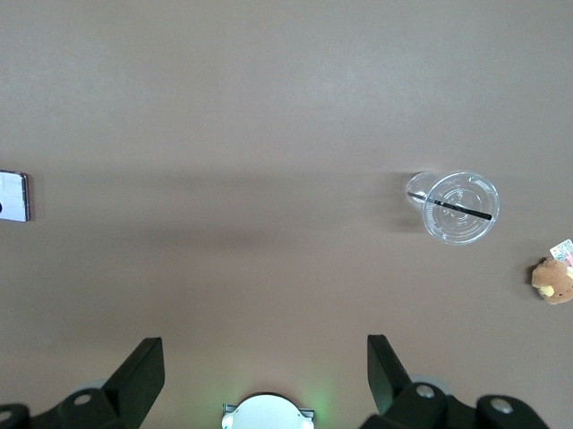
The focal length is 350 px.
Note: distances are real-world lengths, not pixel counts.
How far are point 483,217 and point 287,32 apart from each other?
0.384m

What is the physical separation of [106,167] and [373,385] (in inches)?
23.26

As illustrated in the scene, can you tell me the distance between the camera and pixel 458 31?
51.5cm

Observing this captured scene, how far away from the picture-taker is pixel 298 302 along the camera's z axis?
0.644 meters

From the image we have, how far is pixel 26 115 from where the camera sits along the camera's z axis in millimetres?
574

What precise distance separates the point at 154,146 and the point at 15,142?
24.2 cm

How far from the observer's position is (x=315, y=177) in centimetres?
58.2

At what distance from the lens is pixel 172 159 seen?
0.583 m

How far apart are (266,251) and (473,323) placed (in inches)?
16.11

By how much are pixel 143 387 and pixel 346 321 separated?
0.563m

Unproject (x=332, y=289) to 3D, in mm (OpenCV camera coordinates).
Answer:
(80, 134, 634)

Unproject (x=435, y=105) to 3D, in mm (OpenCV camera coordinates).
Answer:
(232, -174, 544)

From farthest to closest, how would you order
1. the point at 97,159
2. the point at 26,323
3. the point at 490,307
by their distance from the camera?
the point at 26,323
the point at 490,307
the point at 97,159

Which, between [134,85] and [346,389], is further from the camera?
[346,389]

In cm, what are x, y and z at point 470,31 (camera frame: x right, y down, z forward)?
(27.2, -27.7, 51.4)

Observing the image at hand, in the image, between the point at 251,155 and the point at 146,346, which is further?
the point at 251,155

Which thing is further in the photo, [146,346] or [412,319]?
[412,319]

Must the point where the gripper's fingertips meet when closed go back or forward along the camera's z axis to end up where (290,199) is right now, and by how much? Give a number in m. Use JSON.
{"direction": "forward", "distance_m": 0.430}

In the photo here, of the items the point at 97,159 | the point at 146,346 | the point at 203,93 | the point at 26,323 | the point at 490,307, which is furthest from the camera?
the point at 26,323

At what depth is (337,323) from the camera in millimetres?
653

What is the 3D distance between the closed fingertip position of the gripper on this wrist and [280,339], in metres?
0.533

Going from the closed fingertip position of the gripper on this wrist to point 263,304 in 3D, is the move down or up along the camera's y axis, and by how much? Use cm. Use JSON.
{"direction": "down", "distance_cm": 10.6}

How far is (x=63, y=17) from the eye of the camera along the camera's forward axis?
1.745ft

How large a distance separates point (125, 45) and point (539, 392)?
97.9cm

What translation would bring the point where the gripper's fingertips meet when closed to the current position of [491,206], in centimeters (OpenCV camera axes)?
(27.6, -7.1, 28.4)

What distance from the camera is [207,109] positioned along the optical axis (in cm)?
56.0

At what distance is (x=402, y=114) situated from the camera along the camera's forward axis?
550 millimetres
